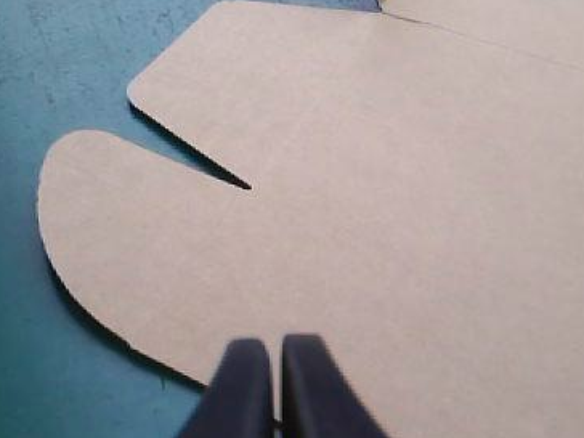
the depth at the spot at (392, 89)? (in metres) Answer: 0.45
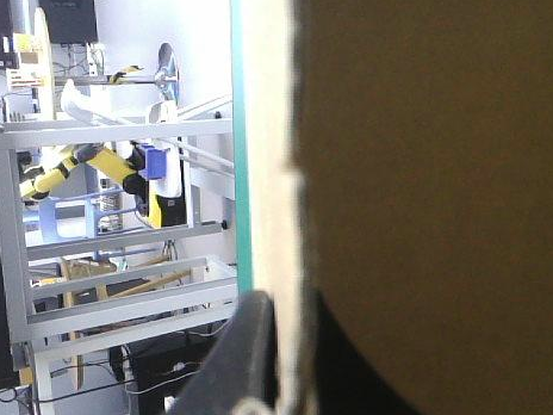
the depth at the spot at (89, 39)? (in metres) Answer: 5.22
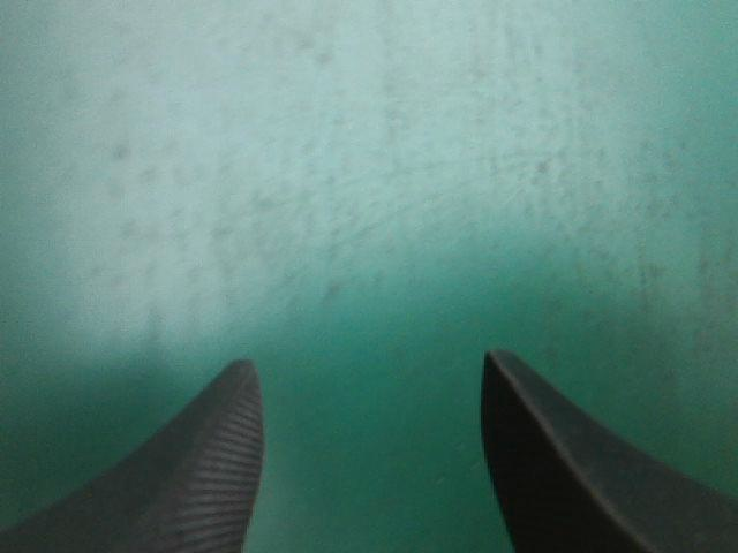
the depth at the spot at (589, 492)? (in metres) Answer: 0.07
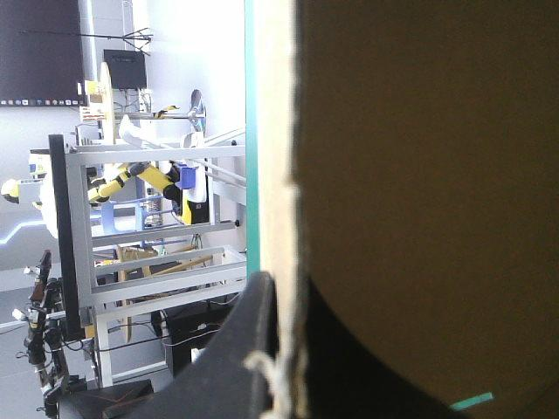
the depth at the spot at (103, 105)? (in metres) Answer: 4.68
